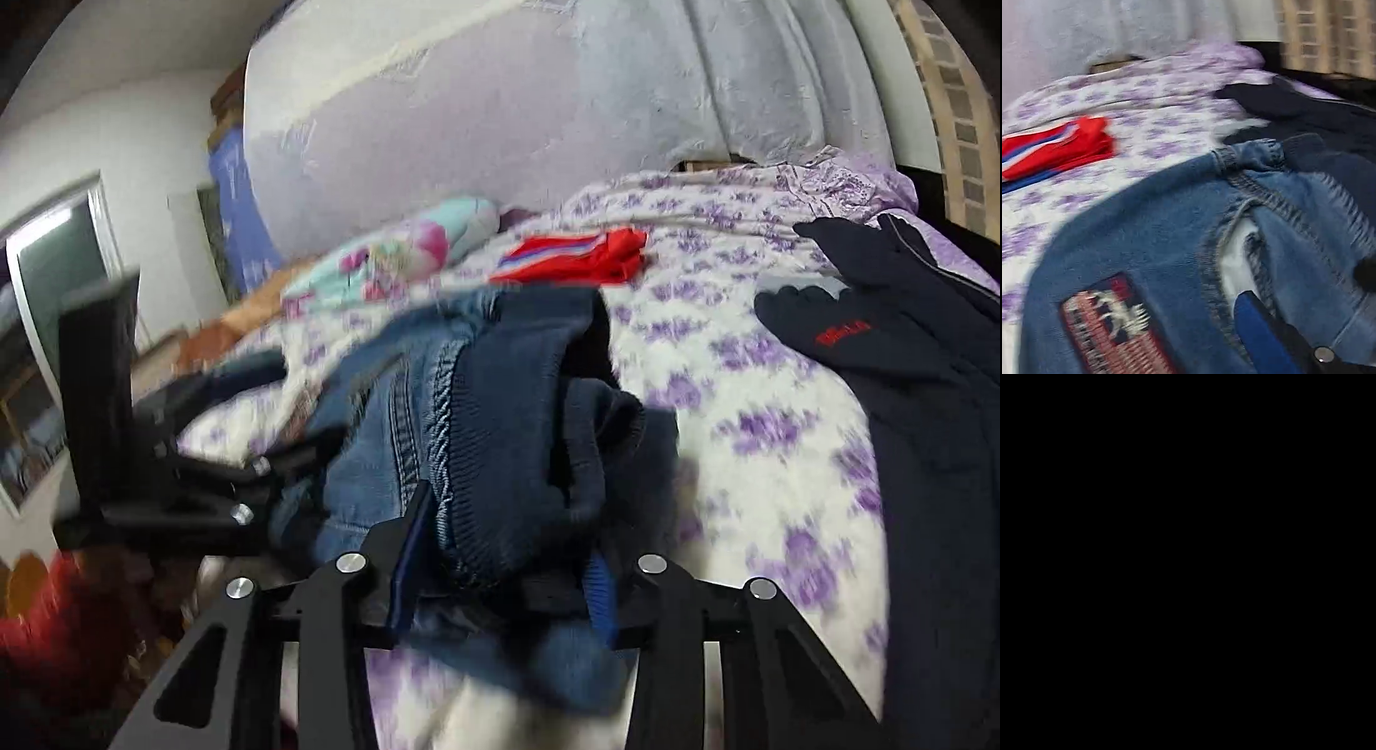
the depth at the folded red garment at (x=1053, y=152)? Roughly is fine.
0.44 m

How far away from the viewer does point (x=1102, y=11) sit? Roughly is fine.
0.70 m

Check whether point (x=1108, y=103) lies at a greater depth than point (x=1124, y=48). Yes or no?
no

Give the depth of point (x=1257, y=93) relative to the camera. Roughly is fine.
0.52 m

Point (x=1042, y=143) — depth? Roughly is fine.
0.47 m

How far off is point (x=1189, y=10) from whoever took this picture? Roughly is fine.
0.85 m

1 m — is point (x=1161, y=4) closer than that to the camera? Yes or no?
yes

How far apart are the folded red garment at (x=1053, y=152) and point (x=1108, y=103) in real space, point to point? Roughly is fine.
0.27 m

